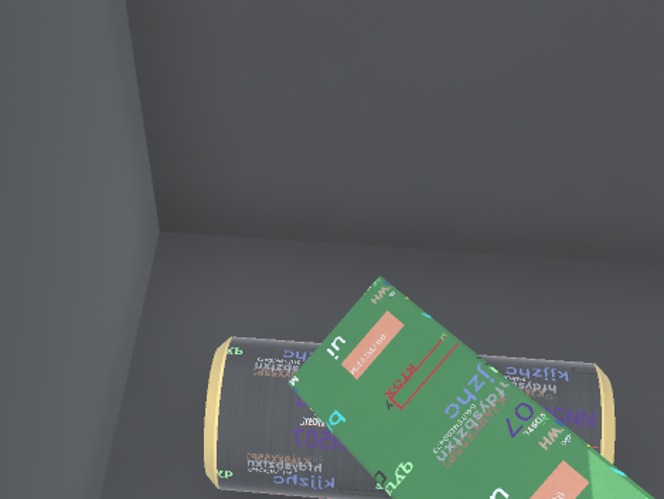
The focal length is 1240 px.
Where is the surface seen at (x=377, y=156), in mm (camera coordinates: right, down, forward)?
(17, -36, 478)

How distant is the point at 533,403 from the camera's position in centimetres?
27.1

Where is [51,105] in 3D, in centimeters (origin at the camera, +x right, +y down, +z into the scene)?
(-7.9, -4.0, 34.5)

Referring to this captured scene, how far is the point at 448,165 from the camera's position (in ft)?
1.571

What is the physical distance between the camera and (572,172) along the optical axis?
476mm

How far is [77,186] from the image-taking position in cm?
38.0

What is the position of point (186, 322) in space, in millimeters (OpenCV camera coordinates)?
(-58, 29, 492)

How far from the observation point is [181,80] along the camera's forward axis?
0.455 m

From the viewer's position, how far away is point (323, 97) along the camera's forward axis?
45.7 centimetres

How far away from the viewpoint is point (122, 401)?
46.7 cm

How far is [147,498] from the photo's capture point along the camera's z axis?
0.441 metres

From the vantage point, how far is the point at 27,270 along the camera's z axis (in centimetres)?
33.2
